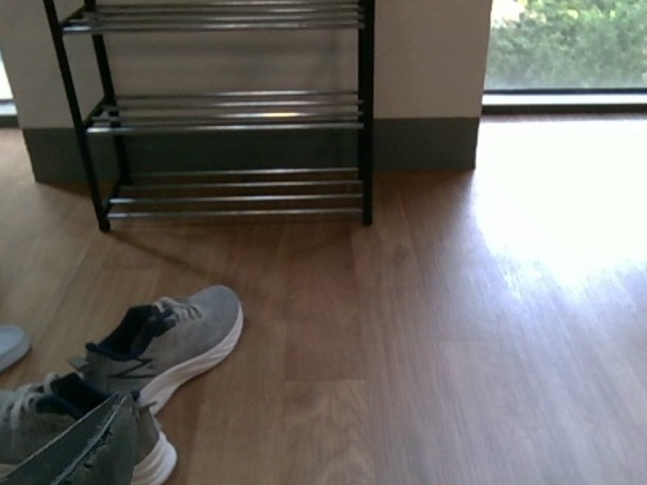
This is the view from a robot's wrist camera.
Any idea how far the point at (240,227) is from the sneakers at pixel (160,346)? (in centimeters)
~39.4 centimetres.
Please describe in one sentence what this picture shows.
The picture shows grey sneakers with white soles on a wood-look floor in front of an empty rack with a black frame, with bright daylight entering through a window on the right.
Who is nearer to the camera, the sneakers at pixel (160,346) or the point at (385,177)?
The sneakers at pixel (160,346).
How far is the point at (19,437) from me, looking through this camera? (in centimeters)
~65.2 centimetres.
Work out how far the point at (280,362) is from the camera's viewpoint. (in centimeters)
~82.9 centimetres.
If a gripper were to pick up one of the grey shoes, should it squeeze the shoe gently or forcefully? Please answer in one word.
Gently
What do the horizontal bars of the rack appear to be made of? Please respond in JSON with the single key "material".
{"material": "metal"}
